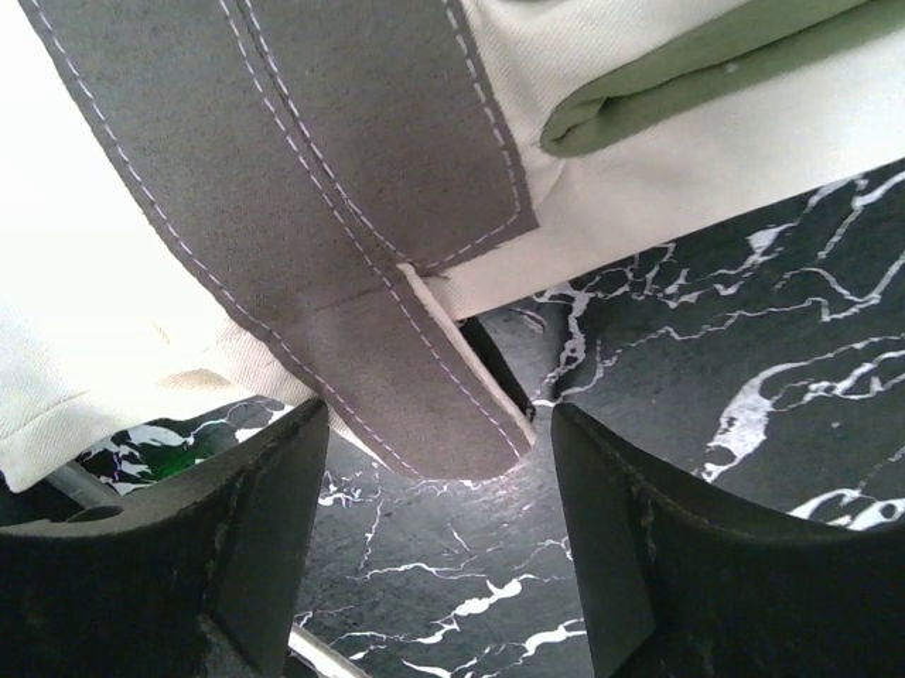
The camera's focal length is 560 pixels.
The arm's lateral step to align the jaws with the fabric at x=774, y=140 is 7cm to the right.
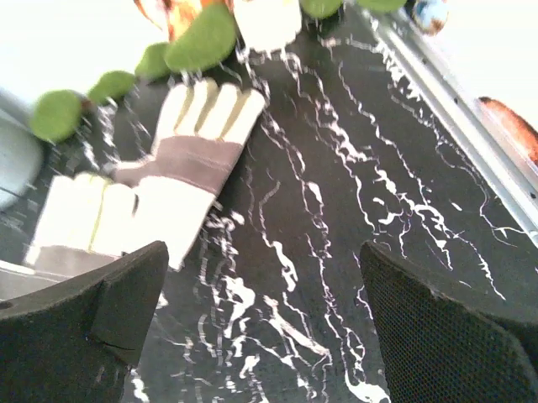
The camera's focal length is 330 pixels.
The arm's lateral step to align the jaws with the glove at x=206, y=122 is 8cm to the left.
